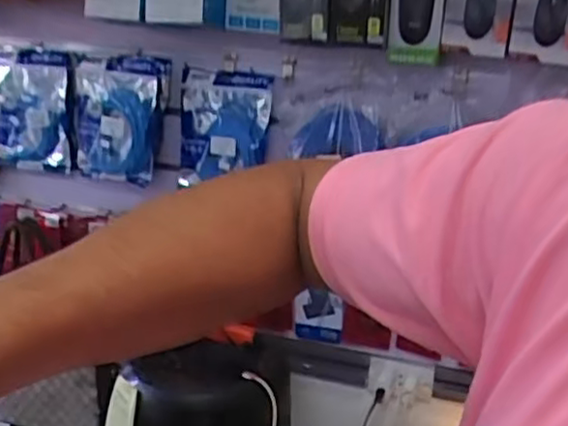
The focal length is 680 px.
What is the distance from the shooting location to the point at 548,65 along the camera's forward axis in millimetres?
956

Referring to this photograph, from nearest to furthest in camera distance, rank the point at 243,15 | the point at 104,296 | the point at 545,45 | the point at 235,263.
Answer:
the point at 104,296 → the point at 235,263 → the point at 545,45 → the point at 243,15

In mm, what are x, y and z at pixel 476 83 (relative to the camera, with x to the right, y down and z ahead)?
(293, -197, 1026)

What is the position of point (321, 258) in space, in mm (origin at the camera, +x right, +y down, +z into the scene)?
(20, 24, 365)

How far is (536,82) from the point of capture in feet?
3.258

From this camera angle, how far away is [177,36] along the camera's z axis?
3.683ft

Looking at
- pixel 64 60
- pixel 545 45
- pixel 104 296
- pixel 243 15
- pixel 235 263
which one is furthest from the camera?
pixel 64 60

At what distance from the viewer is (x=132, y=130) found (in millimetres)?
1173

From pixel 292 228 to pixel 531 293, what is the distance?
16.3 cm

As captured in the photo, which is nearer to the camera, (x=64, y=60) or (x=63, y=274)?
(x=63, y=274)

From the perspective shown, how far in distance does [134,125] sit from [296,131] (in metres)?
0.269

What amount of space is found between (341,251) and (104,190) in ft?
3.197

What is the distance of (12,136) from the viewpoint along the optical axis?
1270 mm

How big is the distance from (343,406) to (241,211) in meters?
0.910

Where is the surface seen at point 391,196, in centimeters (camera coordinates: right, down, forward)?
(5.5, -0.9, 34.7)

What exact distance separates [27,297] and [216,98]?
2.906ft

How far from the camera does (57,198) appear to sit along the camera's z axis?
132.7 cm

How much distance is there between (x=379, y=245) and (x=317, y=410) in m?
0.930

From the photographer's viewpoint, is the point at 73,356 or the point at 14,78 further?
the point at 14,78

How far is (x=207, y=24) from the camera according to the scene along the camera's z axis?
3.535ft

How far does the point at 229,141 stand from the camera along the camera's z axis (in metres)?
1.177

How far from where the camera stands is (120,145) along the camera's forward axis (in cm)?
120.7
